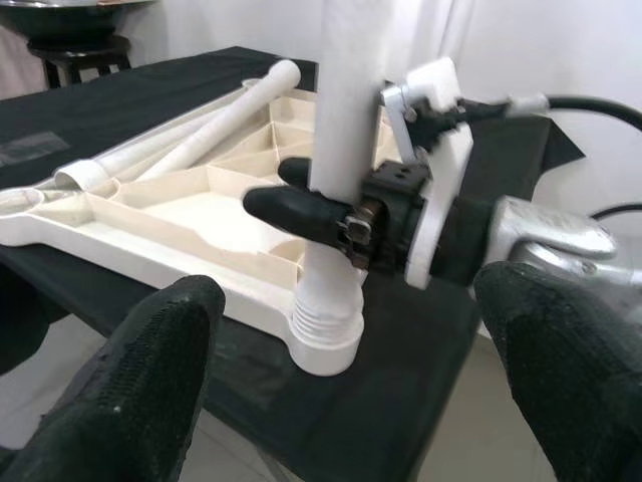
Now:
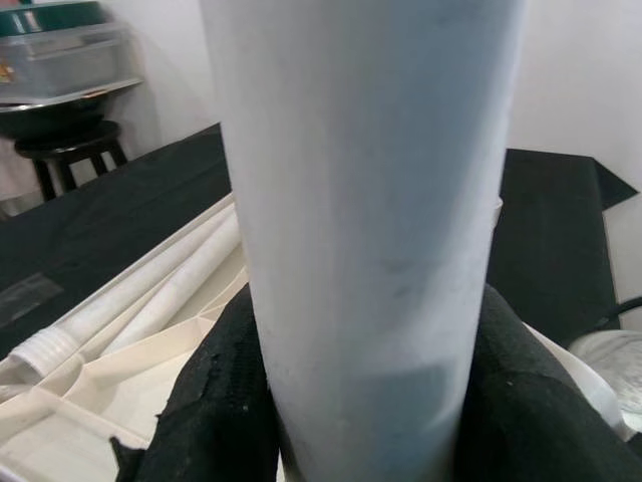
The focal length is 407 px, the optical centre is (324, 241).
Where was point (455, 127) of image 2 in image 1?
out of view
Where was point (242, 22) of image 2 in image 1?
out of view
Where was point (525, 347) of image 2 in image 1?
on the gripper
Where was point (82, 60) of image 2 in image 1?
out of view
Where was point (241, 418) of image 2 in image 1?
on the gripper
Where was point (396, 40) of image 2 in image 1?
out of view
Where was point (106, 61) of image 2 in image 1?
out of view
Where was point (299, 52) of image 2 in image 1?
out of view
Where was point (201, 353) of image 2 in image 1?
on the gripper
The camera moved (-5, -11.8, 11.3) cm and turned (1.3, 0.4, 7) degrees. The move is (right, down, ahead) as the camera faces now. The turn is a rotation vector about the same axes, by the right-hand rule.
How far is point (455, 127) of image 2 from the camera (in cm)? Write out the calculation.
Same point in image 1: out of view, so can't triangulate
Estimated depth ≈ 5.0 cm
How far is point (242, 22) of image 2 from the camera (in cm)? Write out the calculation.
Same point in image 1: out of view, so can't triangulate
Estimated depth ≈ 4.8 cm
